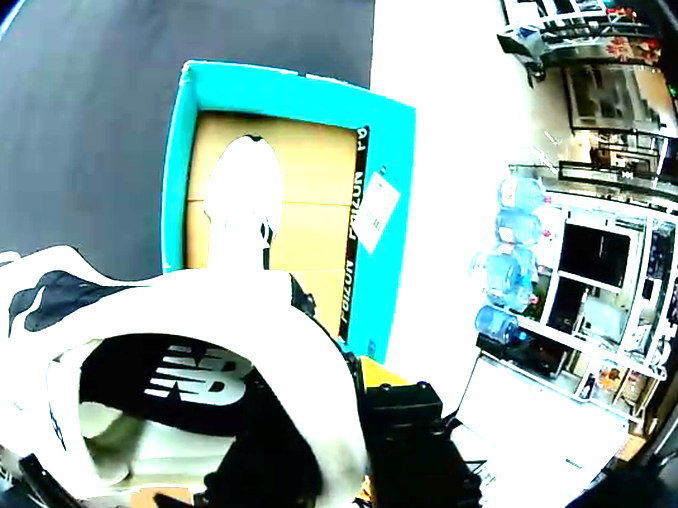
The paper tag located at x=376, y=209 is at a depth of 0.39 m.
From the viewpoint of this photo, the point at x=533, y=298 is 1.78 m away.
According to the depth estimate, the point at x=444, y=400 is 2.24 m from the camera.
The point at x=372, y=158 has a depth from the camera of 0.39 m.
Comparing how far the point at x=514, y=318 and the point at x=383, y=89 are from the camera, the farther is the point at x=514, y=318.
